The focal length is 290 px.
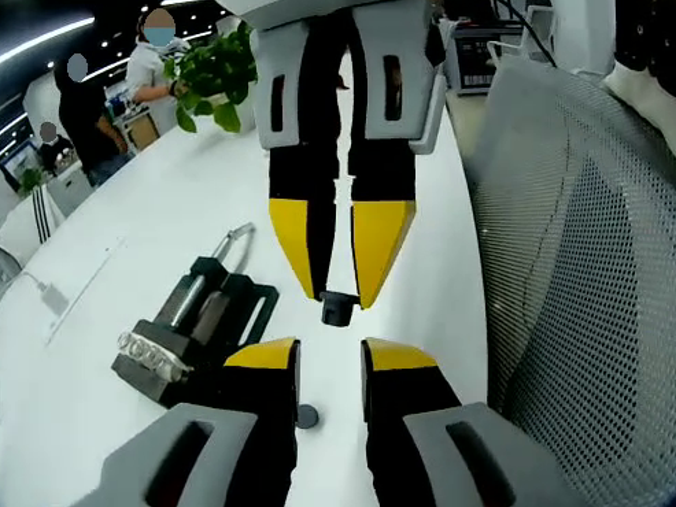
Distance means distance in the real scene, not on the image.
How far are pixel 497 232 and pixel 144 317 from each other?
391 mm

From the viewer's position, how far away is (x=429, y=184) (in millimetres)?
335

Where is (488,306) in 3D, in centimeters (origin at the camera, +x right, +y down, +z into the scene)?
(12.8, 4.8, 22.3)

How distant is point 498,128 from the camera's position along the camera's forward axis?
0.275 metres

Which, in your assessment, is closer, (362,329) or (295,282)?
(362,329)

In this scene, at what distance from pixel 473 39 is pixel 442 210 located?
2.586 m

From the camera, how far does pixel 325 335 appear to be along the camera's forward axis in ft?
0.740

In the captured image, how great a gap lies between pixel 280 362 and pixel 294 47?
123 millimetres

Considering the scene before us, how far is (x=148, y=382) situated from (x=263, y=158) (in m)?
0.447

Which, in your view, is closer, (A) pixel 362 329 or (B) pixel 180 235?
(A) pixel 362 329

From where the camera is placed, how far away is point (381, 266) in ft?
0.356

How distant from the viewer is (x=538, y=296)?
18.2 centimetres

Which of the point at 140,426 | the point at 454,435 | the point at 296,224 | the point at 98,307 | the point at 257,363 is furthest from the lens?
the point at 98,307

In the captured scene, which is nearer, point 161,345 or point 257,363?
point 257,363

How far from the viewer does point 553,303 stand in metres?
0.166

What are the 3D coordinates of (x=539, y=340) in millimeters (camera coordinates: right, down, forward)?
(144, 67, 166)

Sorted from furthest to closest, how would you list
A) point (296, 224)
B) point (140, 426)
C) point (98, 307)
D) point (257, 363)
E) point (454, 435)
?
point (98, 307) → point (140, 426) → point (296, 224) → point (257, 363) → point (454, 435)

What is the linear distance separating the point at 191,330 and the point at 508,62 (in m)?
0.428

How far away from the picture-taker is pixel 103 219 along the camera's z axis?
54.5 centimetres

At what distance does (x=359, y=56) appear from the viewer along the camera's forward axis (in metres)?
0.097

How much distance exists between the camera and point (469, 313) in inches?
8.13

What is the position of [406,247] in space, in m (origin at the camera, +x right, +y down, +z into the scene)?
(0.065, -0.005, 0.272)

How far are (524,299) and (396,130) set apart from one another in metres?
0.182
